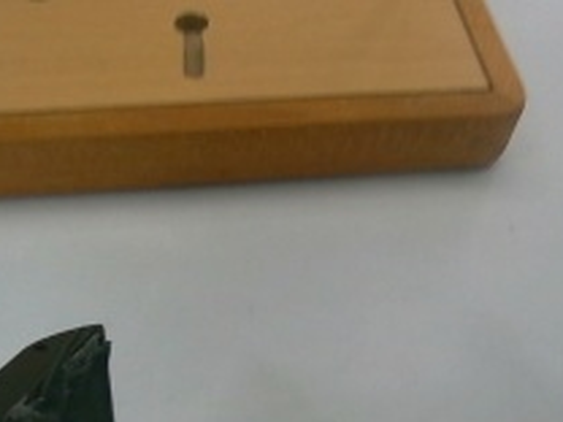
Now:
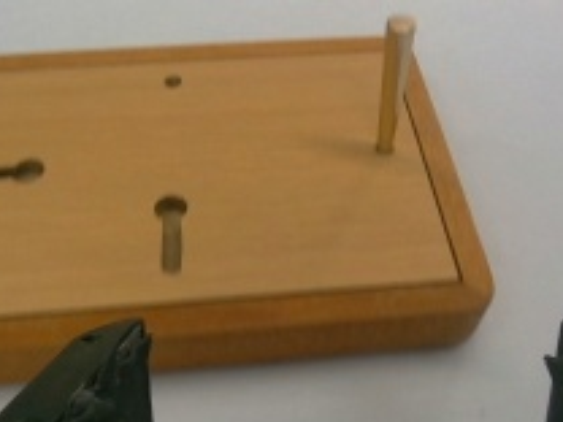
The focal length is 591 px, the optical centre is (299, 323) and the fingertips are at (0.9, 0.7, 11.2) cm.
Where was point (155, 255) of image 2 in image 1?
[177, 63]
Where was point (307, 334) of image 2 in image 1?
[334, 138]
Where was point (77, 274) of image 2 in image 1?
[96, 77]
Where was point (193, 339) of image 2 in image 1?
[218, 138]
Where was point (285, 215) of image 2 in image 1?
[310, 30]
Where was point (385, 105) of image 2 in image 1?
out of view
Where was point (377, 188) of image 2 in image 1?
[402, 10]
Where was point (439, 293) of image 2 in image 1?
[470, 99]
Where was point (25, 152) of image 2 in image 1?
out of view
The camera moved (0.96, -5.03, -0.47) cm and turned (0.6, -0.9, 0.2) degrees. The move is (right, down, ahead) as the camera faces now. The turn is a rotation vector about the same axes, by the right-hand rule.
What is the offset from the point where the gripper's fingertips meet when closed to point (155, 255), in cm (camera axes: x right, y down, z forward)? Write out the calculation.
Match in image 1: (177, 63)
Lens distortion: small
Without the rotation = (177, 63) rotated by (-0.6, 0.9, -0.2) degrees = (186, 72)
Parallax in y = 72 − 255 = -183 px
Pixels from centre = 72 − 323 = -251 px
Depth = (focal length × move down − pixels from centre × move ahead) / parallax = (591 × (-5.03) − (-251) × (-0.47)) / (-183) = (-2972.73 − 117.97) / (-183) = -3090.7 / (-183) = 16.9 cm
Right of the camera = (x − centre x) × depth / focal length = (155 − 299) × 16.9 / 591 = -4.1 cm
Down from the camera = (y − centre y) × depth / focal length = (255 − 323) × 16.9 / 591 = -1.9 cm
From the fingertips = (right, down, depth) − fingertips = (-4.1, -1.9, 16.9) − (0.9, 0.7, 11.2) = (-5.0, -2.6, 5.7) cm
Would closing now pinch that exact spot? no
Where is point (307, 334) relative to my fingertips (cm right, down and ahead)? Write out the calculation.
Match in image 1: (334, 138)
Lens distortion: small
Without the rotation = (334, 138) rotated by (-0.6, 0.9, -0.2) degrees = (343, 144)
Parallax in y = 144 − 334 = -190 px
Pixels from centre = 144 − 323 = -179 px
Depth = (focal length × move down − pixels from centre × move ahead) / parallax = (591 × (-5.03) − (-179) × (-0.47)) / (-190) = (-2972.73 − 84.13) / (-190) = -3056.86 / (-190) = 16.1 cm
Right of the camera = (x − centre x) × depth / focal length = (307 − 299) × 16.1 / 591 = 0.2 cm
Down from the camera = (y − centre y) × depth / focal length = (334 − 323) × 16.1 / 591 = 0.3 cm
From the fingertips = (right, down, depth) − fingertips = (0.2, 0.3, 16.1) − (0.9, 0.7, 11.2) = (-0.7, -0.4, 4.9) cm
Would closing now pinch that exact spot? no
